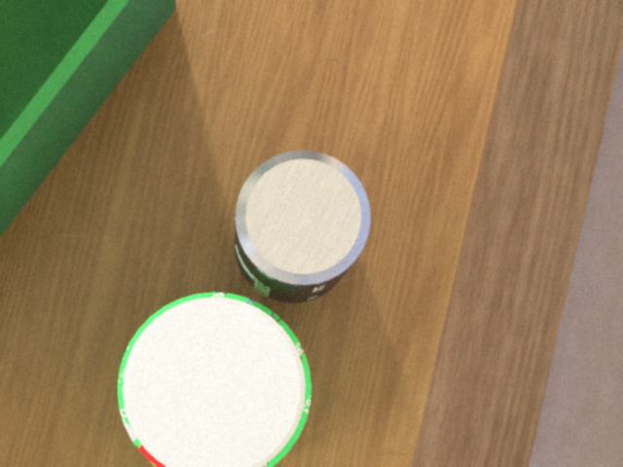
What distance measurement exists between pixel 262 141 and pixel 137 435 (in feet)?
0.638

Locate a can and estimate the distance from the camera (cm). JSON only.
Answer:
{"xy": [300, 225], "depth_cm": 81.1}

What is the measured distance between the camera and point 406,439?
0.938 m

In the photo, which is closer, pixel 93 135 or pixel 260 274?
pixel 260 274

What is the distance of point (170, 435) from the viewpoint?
2.625 feet

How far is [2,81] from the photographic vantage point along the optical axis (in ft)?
3.093

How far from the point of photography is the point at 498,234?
6.197 ft

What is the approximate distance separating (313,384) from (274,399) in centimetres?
13.7

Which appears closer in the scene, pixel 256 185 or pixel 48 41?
pixel 256 185

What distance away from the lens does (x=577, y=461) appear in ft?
5.316

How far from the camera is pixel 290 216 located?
811mm

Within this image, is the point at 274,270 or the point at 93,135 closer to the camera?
the point at 274,270

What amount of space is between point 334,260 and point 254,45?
17.5 cm

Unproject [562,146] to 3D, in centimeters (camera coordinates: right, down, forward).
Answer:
(22.8, -7.9, 189.8)

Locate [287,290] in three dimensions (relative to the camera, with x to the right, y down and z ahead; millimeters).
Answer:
(-10, 23, 853)

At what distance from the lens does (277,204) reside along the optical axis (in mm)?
811

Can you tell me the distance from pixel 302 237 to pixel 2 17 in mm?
216

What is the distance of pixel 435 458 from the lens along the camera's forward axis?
6.130 ft
